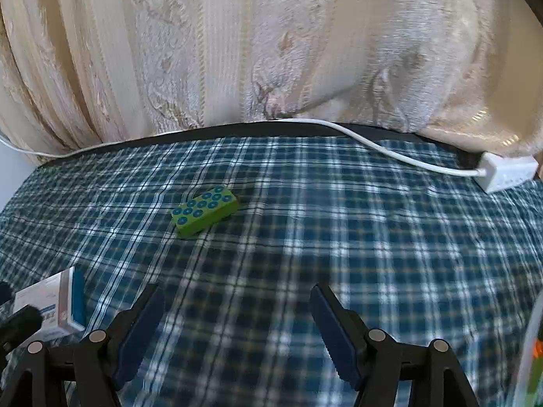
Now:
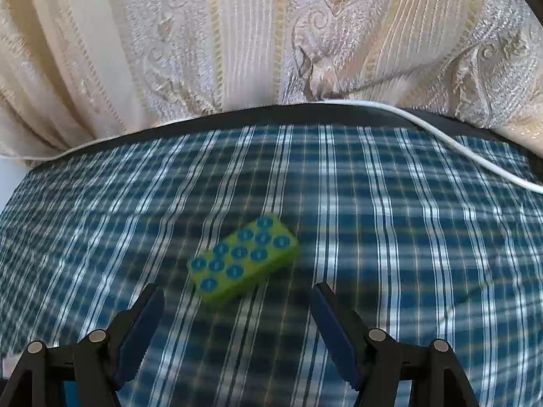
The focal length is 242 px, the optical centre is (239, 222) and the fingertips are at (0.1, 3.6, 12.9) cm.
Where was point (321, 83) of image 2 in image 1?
[273, 107]
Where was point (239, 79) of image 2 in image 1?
[216, 103]
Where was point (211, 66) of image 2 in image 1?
[197, 93]
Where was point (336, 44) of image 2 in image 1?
[283, 78]
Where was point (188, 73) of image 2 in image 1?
[180, 97]
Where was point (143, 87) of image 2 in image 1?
[147, 105]
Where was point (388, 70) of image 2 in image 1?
[318, 95]
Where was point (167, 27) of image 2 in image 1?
[168, 62]
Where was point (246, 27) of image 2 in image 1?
[222, 66]
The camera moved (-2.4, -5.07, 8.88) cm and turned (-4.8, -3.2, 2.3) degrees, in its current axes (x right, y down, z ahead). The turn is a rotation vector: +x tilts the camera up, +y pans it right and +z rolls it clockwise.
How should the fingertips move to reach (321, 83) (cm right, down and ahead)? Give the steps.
Match in image 1: (273, 107)
Lens distortion: too large to triangulate
Estimated depth ≈ 20.5 cm
Right of the camera ≈ 8.3 cm
Down from the camera ≈ -14.0 cm
Offset = (right, down, depth) − fingertips = (8.3, -14.0, 20.5) − (0.1, 3.6, 12.9) = (8.2, -17.6, 7.6) cm
Is that point where the fingertips would close? no
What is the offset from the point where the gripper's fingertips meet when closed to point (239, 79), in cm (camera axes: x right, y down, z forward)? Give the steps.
Match in image 1: (216, 103)
Lens distortion: too large to triangulate
Estimated depth ≈ 22.6 cm
Right of the camera ≈ 0.0 cm
Down from the camera ≈ -15.3 cm
Offset = (right, down, depth) − fingertips = (0.0, -15.3, 22.6) − (0.1, 3.6, 12.9) = (-0.1, -18.9, 9.7) cm
Is that point where the fingertips would close? no
